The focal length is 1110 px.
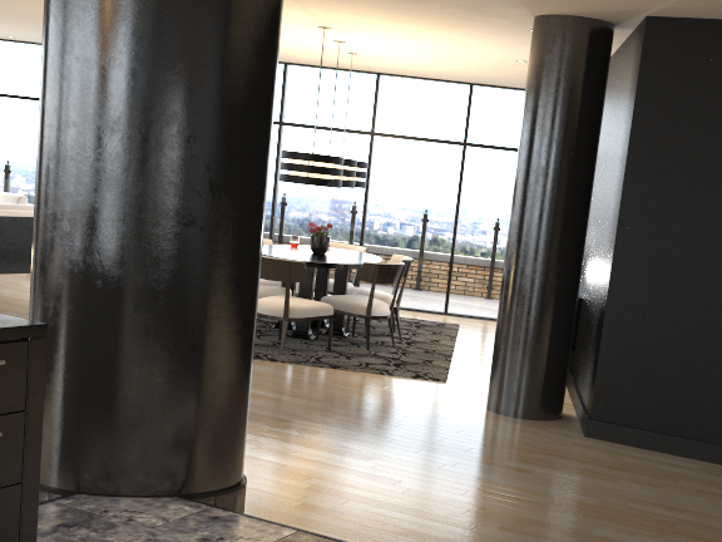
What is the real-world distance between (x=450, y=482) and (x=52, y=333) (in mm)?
2398

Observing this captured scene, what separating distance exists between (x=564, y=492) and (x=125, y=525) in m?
2.68

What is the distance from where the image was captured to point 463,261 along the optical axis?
1329 cm

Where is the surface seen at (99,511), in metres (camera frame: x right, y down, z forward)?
(-0.97, 0.89, 4.13)

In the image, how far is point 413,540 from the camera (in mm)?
4800

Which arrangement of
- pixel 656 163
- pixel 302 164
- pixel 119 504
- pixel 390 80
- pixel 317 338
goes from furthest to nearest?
pixel 390 80 → pixel 317 338 → pixel 302 164 → pixel 656 163 → pixel 119 504

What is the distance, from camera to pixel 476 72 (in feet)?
38.8

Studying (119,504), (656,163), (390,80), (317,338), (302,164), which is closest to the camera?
(119,504)

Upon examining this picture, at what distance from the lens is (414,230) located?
1335 centimetres

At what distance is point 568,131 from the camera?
294 inches

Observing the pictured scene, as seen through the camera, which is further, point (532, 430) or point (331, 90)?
point (331, 90)

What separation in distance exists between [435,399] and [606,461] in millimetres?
1717

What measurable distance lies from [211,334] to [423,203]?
9.08 meters

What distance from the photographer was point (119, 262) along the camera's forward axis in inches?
167

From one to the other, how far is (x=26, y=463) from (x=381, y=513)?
241 centimetres

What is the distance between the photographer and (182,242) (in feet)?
14.1

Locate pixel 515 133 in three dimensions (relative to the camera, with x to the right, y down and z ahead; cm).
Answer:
(182, -160, 1311)

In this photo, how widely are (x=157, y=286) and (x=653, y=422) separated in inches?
156

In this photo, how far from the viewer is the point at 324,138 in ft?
44.0

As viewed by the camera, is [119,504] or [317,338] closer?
[119,504]

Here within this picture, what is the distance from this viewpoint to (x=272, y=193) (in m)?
13.6

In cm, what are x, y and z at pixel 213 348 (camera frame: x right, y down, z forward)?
(-58, 31, 441)

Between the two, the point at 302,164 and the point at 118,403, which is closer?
the point at 118,403
